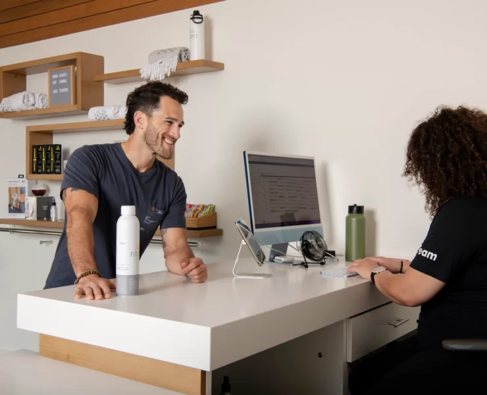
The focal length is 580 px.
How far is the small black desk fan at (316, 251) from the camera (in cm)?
240.6
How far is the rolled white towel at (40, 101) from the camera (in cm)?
373.6
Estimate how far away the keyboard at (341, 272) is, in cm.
215.0
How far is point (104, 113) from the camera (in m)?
3.355
